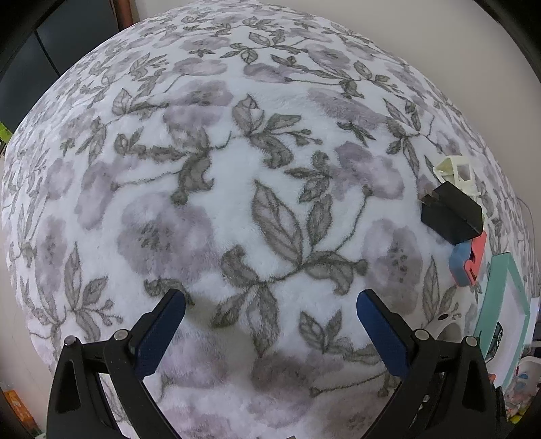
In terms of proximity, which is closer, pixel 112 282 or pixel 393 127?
pixel 112 282

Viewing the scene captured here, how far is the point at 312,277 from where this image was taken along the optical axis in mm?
126

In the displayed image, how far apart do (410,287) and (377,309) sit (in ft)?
0.231

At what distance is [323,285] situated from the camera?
0.411 feet

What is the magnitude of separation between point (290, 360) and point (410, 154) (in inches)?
8.16

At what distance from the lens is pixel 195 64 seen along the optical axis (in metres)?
0.168

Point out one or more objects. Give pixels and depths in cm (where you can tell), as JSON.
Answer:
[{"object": "box", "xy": [504, 304]}, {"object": "black charger", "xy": [451, 216]}, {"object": "flowered blanket", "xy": [237, 189], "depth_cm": 13.5}]

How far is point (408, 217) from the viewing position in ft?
0.471

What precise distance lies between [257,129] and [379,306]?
5.75 inches

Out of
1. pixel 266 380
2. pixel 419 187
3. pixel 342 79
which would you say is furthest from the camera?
pixel 342 79

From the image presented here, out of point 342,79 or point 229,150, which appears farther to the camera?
point 342,79

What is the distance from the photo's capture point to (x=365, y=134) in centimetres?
15.9

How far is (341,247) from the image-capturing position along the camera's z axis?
0.132 m

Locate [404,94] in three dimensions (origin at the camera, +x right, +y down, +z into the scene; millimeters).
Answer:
(183, -187, 190)

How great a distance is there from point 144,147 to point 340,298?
185mm

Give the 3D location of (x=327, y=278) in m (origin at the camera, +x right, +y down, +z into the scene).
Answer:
(0.037, 0.029, 0.126)

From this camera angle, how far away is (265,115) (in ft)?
0.497

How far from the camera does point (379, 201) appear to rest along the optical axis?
14.4 centimetres
